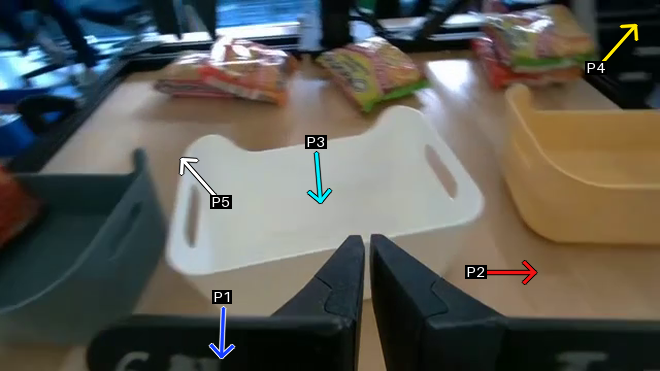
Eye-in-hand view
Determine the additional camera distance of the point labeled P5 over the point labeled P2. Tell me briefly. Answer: By about 0.129 m.
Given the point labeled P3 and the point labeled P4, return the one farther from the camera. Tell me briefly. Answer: The point labeled P4, I'd say.
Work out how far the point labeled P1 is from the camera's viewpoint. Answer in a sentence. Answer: The depth is 0.036 m.
